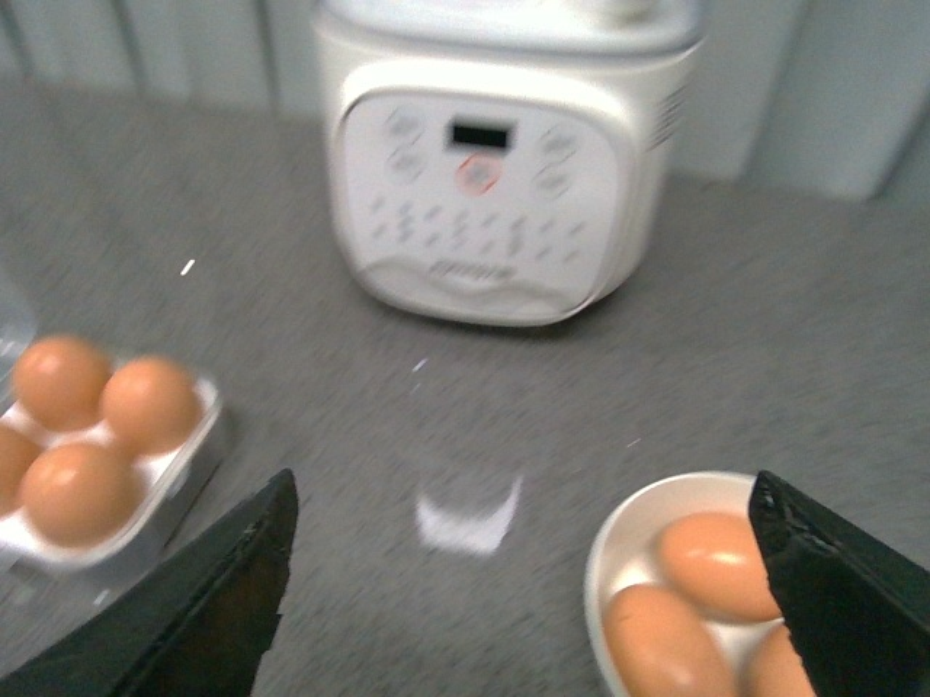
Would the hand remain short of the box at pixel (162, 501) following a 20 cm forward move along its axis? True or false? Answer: False
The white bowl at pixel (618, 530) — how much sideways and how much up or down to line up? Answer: Right 5.3 cm / down 10.6 cm
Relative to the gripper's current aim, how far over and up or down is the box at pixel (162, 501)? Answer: Left 14.2 cm / down 11.2 cm
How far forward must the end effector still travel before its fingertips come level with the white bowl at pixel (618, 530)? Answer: 8.9 cm
